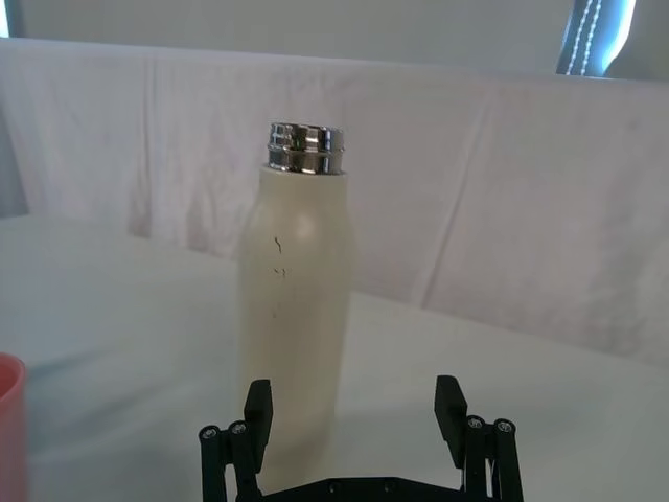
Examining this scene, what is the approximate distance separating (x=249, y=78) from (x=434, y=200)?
1.091ft

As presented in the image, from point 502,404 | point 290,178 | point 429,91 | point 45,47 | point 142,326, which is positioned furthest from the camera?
point 45,47

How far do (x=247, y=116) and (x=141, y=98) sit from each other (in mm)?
212

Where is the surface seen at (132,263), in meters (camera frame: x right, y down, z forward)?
(-0.301, 0.008, 0.599)

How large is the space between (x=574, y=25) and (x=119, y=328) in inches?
30.40

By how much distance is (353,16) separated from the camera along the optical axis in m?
0.777

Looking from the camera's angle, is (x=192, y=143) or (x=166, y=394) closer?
(x=166, y=394)

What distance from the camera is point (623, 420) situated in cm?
37.1

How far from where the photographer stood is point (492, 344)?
0.481 meters

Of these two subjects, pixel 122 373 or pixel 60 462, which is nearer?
pixel 60 462

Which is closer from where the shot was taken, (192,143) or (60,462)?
(60,462)

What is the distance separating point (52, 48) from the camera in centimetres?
73.8

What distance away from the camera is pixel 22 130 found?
810mm

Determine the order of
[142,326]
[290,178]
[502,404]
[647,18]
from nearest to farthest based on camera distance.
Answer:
[290,178], [502,404], [142,326], [647,18]

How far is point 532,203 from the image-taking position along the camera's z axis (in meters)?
0.518

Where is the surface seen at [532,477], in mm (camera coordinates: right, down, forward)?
(142, 160, 297)

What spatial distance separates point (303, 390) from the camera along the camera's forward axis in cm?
23.2

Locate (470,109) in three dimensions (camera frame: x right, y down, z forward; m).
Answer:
(0.167, -0.187, 0.517)

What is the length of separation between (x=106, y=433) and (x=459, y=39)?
0.766 m

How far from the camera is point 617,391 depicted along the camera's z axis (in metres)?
0.414

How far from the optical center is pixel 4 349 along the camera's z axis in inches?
14.71

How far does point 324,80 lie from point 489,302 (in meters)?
0.388

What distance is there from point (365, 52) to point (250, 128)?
310 mm
